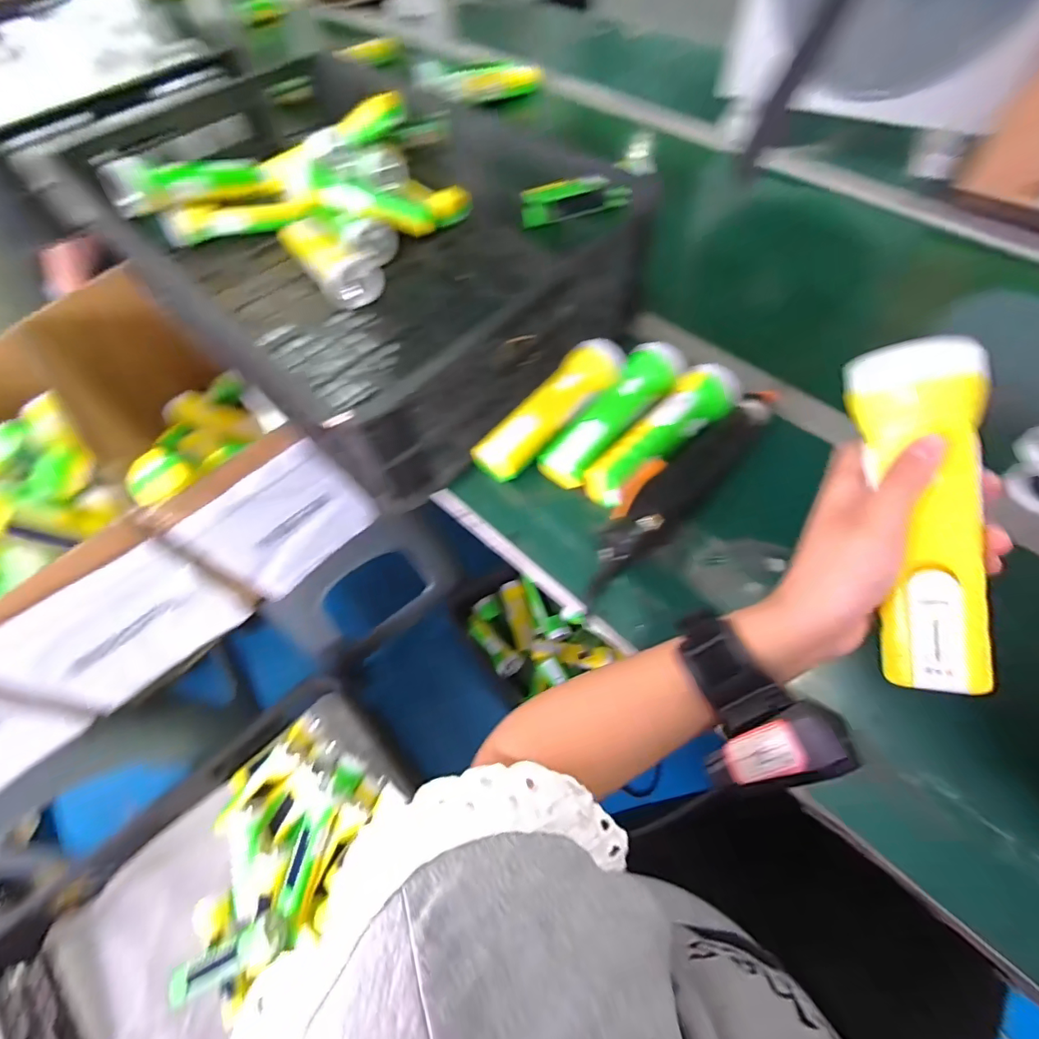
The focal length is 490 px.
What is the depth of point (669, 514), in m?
0.436
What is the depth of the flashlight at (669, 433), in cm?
46.3
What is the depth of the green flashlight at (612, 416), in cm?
48.1
